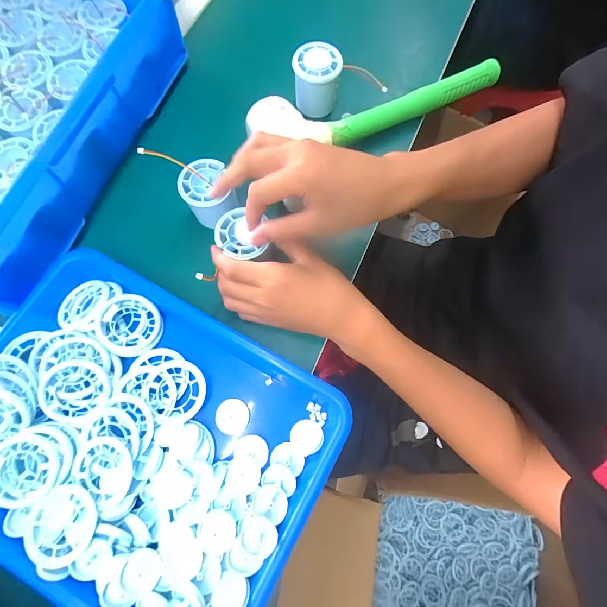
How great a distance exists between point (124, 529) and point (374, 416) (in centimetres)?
35.2

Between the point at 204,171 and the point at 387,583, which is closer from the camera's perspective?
the point at 204,171

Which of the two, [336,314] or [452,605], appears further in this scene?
[452,605]

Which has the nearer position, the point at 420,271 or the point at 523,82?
the point at 420,271

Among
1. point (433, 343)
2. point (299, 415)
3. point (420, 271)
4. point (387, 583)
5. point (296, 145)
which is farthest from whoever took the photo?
point (387, 583)

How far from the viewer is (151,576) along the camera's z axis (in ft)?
0.852

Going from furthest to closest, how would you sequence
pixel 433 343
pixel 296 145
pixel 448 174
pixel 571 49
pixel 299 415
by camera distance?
pixel 571 49 → pixel 433 343 → pixel 299 415 → pixel 448 174 → pixel 296 145

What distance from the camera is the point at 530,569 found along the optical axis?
809 mm

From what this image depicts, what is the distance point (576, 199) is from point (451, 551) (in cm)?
91.2

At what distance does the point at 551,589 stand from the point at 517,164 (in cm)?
114.8

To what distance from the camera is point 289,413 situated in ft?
1.031

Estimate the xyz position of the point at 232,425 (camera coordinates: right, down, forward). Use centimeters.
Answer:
(-6.8, 11.7, 30.7)

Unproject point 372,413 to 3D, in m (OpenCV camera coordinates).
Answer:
(0.109, 0.174, 0.506)

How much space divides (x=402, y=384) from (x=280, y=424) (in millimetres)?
124

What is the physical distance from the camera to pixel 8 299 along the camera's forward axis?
315mm

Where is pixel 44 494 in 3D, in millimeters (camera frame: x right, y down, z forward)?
(-219, 162, 272)

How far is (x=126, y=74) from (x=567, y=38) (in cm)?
84.6

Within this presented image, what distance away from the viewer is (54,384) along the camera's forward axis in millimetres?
293

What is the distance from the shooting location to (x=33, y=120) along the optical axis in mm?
339

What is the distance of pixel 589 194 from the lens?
0.247 meters

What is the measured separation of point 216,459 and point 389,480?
1.390 feet

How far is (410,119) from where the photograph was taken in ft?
1.313

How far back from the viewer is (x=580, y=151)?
0.256 meters
